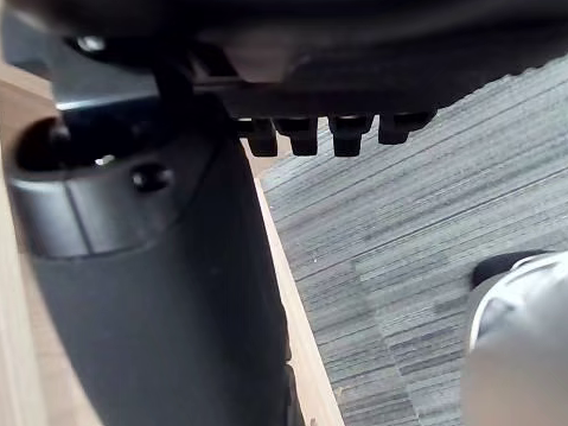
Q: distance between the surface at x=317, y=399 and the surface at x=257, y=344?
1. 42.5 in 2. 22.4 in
2. 22.4 in
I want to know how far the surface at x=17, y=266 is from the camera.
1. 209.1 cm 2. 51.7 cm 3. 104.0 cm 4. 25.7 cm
4. 25.7 cm
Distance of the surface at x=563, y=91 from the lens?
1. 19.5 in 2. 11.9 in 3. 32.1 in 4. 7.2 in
1. 19.5 in
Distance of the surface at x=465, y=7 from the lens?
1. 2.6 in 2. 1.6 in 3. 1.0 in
2. 1.6 in
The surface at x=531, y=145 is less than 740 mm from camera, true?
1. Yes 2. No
1. Yes
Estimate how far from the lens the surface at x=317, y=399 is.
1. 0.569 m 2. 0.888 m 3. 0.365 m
1. 0.569 m
